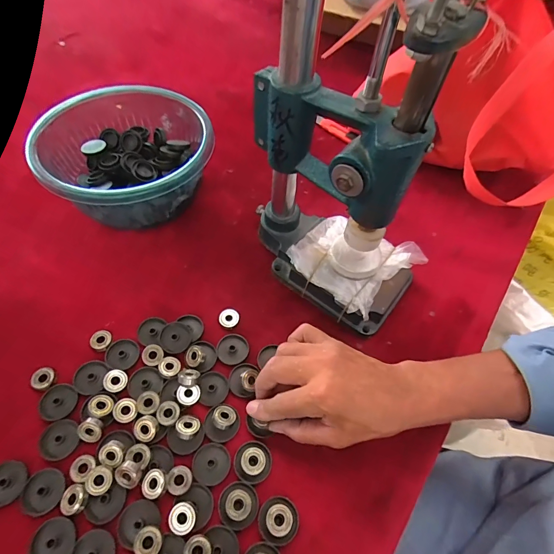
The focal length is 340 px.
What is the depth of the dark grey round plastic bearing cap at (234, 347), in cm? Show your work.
Edges: (216, 349), (249, 349)
Actual size ≈ 3.5 cm
Size in pixels = 249 - 216 = 33 px
Distance from the camera = focal length × actual size / size in pixels = 340 × 3.5 / 33 = 36.1 cm
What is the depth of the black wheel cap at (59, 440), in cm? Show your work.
Edges: (59, 420), (59, 461)
Actual size ≈ 3.7 cm
Size in pixels = 461 - 420 = 41 px
Distance from the camera = focal length × actual size / size in pixels = 340 × 3.7 / 41 = 30.7 cm
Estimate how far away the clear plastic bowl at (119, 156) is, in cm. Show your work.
Edges: (24, 151), (213, 151)
Actual size ≈ 24.9 cm
Size in pixels = 213 - 24 = 189 px
Distance from the camera = focal length × actual size / size in pixels = 340 × 24.9 / 189 = 44.8 cm
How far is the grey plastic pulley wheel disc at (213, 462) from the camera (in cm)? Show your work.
Edges: (211, 442), (211, 487)
Actual size ≈ 3.9 cm
Size in pixels = 487 - 442 = 45 px
Distance from the camera = focal length × actual size / size in pixels = 340 × 3.9 / 45 = 29.5 cm
